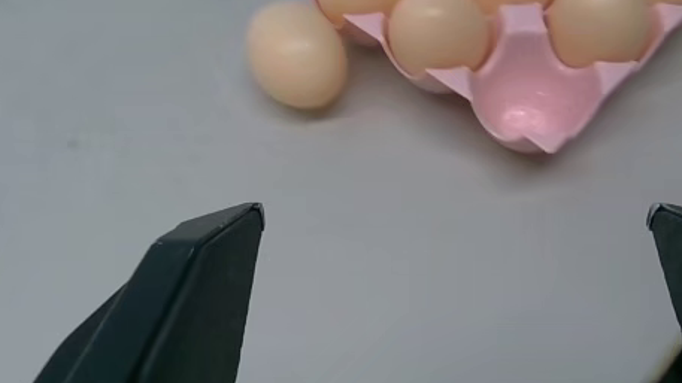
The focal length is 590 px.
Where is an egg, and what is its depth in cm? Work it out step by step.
Pixel: (293, 46)
Edges: (296, 3), (296, 108)
Size in the image = 108 − 3 = 105 px
Actual size ≈ 4.1 cm
Depth = focal length × actual size / size in the image = 590 × 4.1 / 105 = 23.0 cm
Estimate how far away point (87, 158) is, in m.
0.226
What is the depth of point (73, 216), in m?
0.211
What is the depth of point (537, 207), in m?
0.218
